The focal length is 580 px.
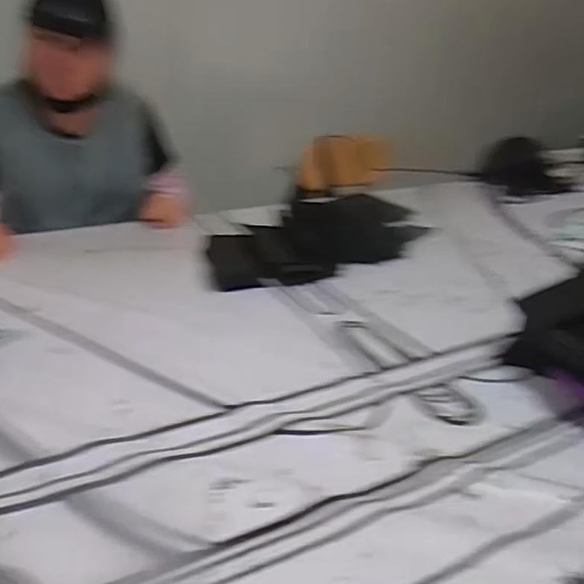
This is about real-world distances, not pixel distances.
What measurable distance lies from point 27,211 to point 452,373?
91.8 cm

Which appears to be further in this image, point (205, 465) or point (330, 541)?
point (205, 465)

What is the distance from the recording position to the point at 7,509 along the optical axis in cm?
47.5

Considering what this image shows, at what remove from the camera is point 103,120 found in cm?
118.1

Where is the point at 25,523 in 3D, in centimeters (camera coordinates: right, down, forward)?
(-21.3, 18.5, 46.2)

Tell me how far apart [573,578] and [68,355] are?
554mm

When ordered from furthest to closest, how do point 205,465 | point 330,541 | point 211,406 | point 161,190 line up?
point 161,190
point 211,406
point 205,465
point 330,541

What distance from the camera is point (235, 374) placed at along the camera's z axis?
66.3cm

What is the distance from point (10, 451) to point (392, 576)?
0.363m

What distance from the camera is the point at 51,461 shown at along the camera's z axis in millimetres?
530

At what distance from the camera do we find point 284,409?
60.3cm

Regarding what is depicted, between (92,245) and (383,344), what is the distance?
58.3cm

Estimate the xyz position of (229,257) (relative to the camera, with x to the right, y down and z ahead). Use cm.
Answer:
(-10.0, -5.5, 92.3)

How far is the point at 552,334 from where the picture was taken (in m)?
0.657

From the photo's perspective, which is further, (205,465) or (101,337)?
(101,337)

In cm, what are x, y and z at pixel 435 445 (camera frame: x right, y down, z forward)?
(13.8, 14.8, 55.8)

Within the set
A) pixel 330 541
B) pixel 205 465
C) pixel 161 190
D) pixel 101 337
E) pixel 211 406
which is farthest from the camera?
pixel 161 190

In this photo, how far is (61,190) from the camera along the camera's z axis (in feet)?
3.839

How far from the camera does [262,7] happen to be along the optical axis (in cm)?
164.0

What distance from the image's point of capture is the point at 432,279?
2.936ft

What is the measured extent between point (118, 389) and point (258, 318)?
0.217 m

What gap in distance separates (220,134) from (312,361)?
4.382ft
